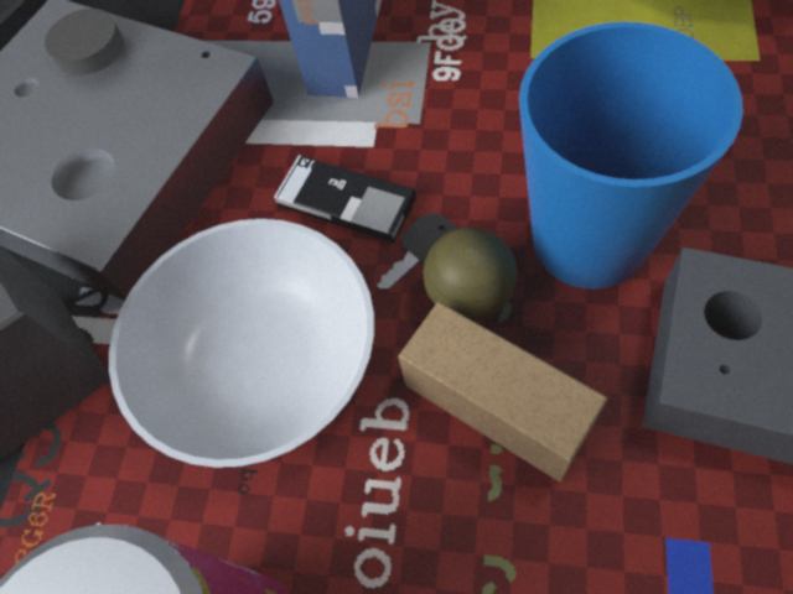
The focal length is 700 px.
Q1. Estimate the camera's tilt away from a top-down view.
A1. 28 deg.

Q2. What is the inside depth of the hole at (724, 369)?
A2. 0.5 centimeters.

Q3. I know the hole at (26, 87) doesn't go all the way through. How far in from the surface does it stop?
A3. 0.3 centimeters.

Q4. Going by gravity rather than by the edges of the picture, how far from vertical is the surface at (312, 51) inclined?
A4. 0 deg.

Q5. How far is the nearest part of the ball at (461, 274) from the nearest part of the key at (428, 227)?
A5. 0.7 centimeters.

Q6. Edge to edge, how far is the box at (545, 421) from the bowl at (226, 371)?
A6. 1.3 centimeters.

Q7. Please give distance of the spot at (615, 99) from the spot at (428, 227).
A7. 10.7 centimeters.

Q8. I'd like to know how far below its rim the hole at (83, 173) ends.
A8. 0.9 centimeters.

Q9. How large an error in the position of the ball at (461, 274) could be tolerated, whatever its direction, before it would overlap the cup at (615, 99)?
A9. 1.5 centimeters.

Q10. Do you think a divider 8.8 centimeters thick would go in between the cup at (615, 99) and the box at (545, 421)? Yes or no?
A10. No.

